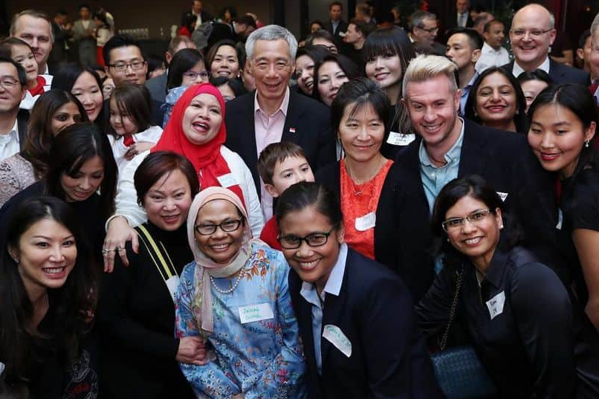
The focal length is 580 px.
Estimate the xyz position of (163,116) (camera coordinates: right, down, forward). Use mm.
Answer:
(-946, -578, 4019)

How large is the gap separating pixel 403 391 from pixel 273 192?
44.9 inches

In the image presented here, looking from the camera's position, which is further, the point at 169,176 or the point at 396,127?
the point at 396,127

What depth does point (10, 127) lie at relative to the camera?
124 inches

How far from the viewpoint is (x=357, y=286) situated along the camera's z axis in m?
1.96

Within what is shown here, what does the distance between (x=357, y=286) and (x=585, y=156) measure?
1.05 meters

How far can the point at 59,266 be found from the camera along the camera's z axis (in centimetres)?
215

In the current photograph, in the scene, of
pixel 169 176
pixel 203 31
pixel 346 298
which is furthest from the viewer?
pixel 203 31

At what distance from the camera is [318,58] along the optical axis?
3.97 meters

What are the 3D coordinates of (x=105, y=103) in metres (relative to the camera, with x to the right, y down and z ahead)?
(-1.31, -0.65, 3.92)

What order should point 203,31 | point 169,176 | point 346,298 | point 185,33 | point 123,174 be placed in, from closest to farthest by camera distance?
point 346,298 < point 169,176 < point 123,174 < point 203,31 < point 185,33

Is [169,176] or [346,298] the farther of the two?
[169,176]

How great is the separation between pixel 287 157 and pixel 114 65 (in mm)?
2211

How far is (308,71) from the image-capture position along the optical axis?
4087mm

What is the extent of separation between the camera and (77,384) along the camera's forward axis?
241 cm

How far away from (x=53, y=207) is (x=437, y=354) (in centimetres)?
154

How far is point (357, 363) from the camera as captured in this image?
6.54ft

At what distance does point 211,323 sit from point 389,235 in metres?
0.80

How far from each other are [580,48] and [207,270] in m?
4.44

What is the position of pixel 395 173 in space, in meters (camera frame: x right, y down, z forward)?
(0.41, -0.11, 2.47)

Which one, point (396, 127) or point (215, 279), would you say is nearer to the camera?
point (215, 279)

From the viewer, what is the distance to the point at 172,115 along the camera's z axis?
2.97 meters

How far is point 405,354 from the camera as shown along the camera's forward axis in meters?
1.96
